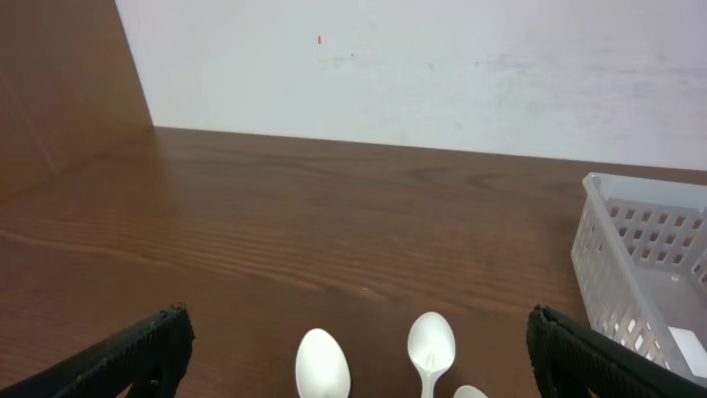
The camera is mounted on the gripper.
Tell me how far the end effector's fingertips are from the spoon located at (431, 338). Reply in plain English.
Answer:
Right now, the spoon located at (431, 338) is 21.1 cm from the gripper tips.
